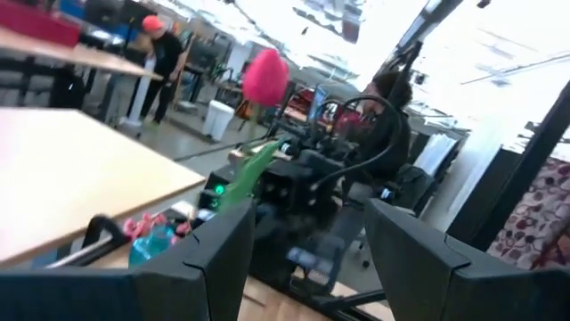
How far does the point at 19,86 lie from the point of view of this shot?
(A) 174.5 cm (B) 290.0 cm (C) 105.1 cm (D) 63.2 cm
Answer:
(B) 290.0 cm
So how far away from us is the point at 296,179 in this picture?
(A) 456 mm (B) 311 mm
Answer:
(B) 311 mm
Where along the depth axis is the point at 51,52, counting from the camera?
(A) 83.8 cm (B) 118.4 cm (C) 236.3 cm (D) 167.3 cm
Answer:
(C) 236.3 cm
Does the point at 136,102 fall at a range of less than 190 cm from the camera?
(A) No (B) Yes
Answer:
(A) No
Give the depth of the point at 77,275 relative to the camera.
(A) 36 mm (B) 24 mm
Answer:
(A) 36 mm
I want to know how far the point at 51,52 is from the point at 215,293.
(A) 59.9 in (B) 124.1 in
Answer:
(B) 124.1 in
